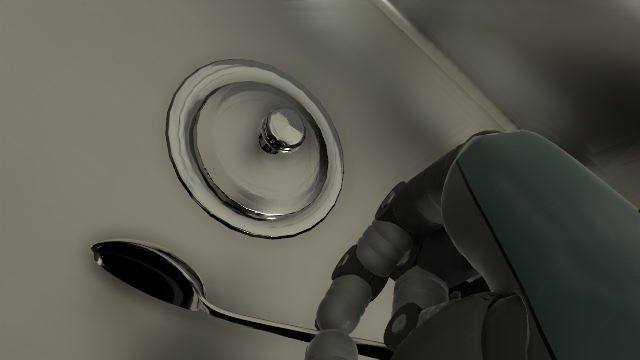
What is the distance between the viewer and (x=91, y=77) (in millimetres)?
231

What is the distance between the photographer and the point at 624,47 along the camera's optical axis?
311 mm

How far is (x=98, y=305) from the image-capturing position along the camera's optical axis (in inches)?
7.94

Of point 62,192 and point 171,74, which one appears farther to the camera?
point 171,74

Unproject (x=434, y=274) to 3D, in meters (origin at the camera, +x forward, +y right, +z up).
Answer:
(0.171, 0.035, -0.029)

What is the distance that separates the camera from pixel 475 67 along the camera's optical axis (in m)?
0.355

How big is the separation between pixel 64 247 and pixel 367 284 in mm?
110

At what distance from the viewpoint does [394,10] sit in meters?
0.348

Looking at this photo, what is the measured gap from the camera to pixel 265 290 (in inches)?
9.38

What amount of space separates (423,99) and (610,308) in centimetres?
26.9

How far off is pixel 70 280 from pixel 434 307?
0.129m

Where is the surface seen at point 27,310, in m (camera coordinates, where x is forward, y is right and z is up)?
(0.190, -0.099, -0.044)

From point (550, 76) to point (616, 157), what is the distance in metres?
0.072

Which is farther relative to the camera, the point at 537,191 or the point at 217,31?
the point at 217,31

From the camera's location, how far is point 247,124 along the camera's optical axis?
25.4cm

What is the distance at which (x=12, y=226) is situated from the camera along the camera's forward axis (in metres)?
0.196

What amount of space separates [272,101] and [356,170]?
5.7 cm

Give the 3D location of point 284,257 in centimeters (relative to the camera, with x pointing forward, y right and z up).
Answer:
(24.9, -1.6, -3.4)

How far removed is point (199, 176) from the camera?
0.240 meters

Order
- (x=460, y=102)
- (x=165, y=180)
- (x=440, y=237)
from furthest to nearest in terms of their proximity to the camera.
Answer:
(x=460, y=102), (x=165, y=180), (x=440, y=237)

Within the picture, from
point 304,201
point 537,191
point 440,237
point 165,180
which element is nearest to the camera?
point 537,191

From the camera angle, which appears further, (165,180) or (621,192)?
(621,192)

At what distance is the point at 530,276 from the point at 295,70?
0.709ft
